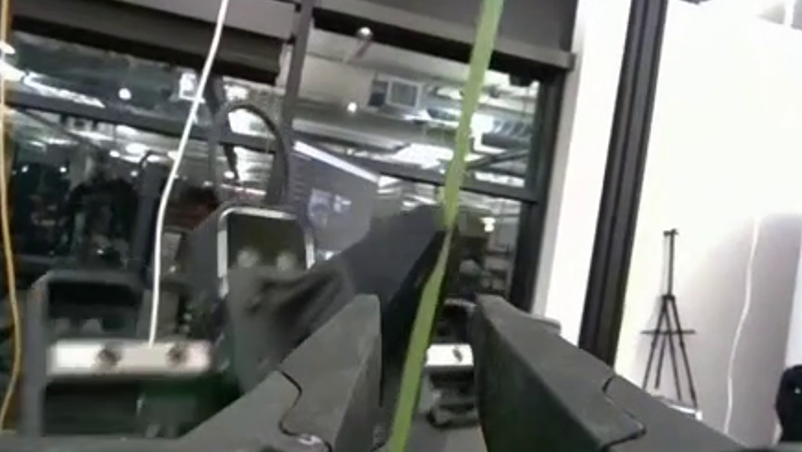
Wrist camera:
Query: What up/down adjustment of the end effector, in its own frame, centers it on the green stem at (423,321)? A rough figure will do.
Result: Down by 1 in.
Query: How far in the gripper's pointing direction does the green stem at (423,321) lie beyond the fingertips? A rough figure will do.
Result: About 2 in.
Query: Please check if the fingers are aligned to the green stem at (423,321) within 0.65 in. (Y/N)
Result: N.
